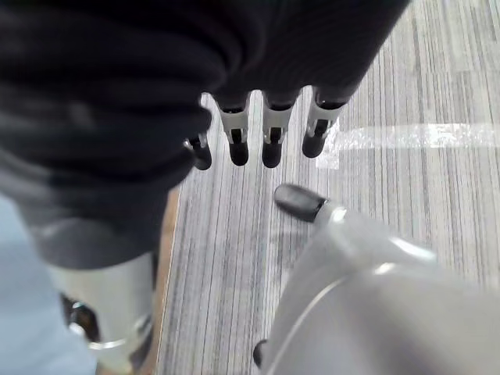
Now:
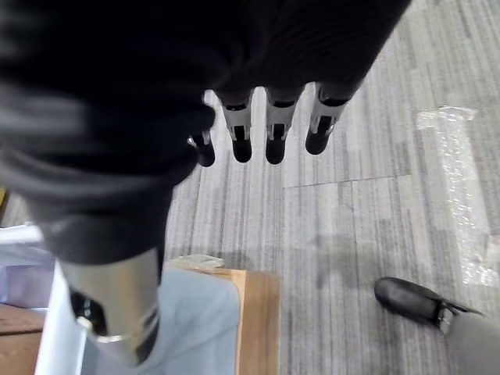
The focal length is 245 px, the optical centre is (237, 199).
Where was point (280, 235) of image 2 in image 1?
hidden
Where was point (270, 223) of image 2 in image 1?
hidden
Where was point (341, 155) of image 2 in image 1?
hidden
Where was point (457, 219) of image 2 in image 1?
hidden
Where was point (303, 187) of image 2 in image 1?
hidden
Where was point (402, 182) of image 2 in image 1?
hidden
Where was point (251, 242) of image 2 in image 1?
hidden
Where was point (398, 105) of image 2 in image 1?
hidden
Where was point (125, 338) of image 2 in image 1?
on the gripper
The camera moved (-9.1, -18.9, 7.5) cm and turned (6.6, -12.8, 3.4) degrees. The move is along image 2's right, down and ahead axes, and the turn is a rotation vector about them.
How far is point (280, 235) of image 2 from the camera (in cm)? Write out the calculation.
In image 1: hidden, so can't triangulate
Estimated depth ~ 66.1 cm
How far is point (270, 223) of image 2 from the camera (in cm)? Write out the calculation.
In image 1: hidden, so can't triangulate
Estimated depth ~ 68.3 cm
